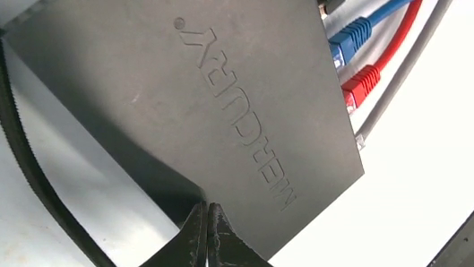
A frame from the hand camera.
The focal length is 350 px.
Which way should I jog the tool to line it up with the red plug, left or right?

Right

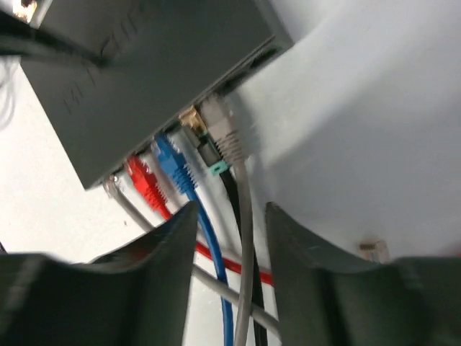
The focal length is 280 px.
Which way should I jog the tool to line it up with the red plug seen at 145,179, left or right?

Left

